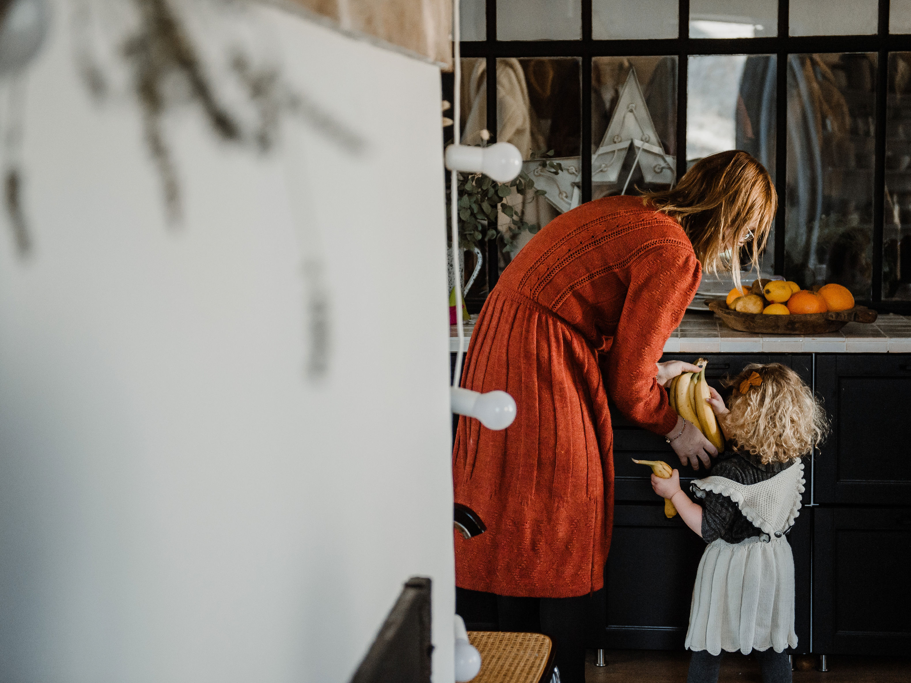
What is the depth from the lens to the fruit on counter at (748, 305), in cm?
230.9
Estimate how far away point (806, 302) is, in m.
2.26
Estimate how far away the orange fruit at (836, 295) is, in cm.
227.5
